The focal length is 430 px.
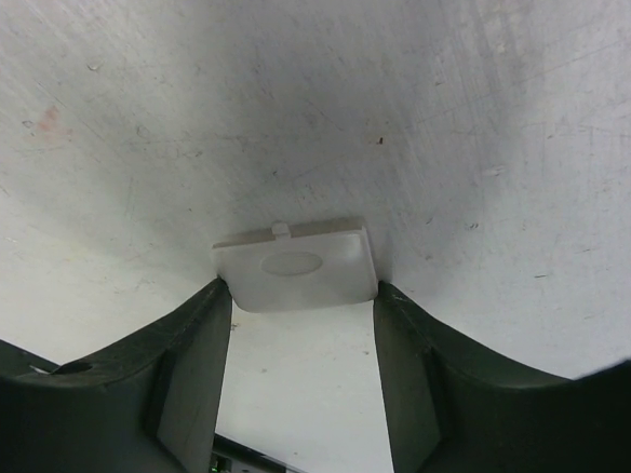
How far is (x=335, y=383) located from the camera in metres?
0.221

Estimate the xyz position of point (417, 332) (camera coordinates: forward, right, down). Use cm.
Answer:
(9.6, 2.3, 2.2)

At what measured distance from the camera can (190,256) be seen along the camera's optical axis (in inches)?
5.43

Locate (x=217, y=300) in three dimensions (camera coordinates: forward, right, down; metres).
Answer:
(0.126, -0.029, 0.019)

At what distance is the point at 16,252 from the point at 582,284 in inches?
7.53

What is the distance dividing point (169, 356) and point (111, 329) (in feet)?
0.383

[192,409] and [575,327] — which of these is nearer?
[192,409]

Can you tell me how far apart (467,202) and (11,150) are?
0.119 m

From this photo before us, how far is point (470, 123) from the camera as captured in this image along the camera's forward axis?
3.78 inches

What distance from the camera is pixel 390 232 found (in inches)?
4.97

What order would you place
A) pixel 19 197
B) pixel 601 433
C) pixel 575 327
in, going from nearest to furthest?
1. pixel 601 433
2. pixel 19 197
3. pixel 575 327

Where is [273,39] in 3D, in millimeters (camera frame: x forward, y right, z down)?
(82, -8, -38)

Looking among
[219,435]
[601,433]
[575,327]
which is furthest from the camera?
[219,435]

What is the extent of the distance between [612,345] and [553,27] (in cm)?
15.4

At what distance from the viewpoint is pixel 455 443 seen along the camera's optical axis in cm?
6.8

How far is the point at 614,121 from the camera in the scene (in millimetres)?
95

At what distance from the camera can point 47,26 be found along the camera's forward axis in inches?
3.18

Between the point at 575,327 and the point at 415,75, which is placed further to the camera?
the point at 575,327

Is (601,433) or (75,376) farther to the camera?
(75,376)

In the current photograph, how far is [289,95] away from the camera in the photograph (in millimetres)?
92

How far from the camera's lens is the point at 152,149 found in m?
0.104

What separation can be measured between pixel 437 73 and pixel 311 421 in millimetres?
244

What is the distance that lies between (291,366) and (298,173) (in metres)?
0.126
